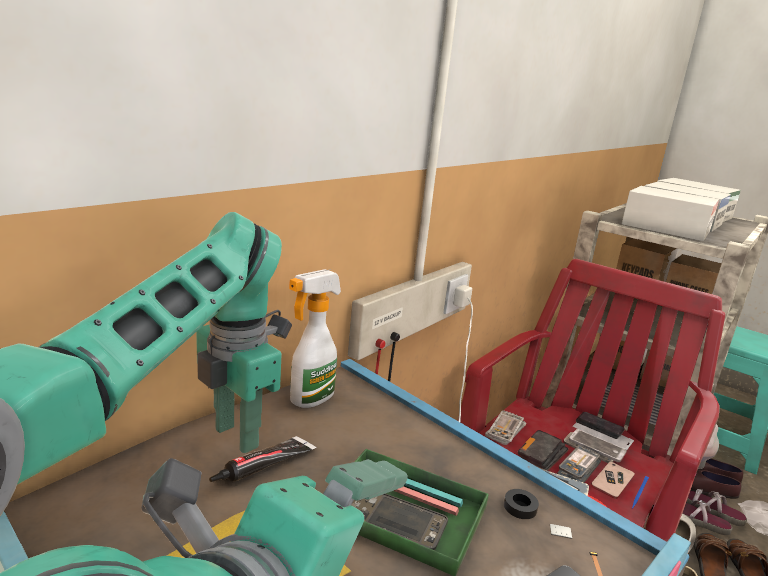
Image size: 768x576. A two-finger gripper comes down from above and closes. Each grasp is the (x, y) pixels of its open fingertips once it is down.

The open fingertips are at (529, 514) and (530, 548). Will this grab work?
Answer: No

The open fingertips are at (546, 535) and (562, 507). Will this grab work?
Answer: No

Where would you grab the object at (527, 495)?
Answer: [[496, 498], [545, 514]]

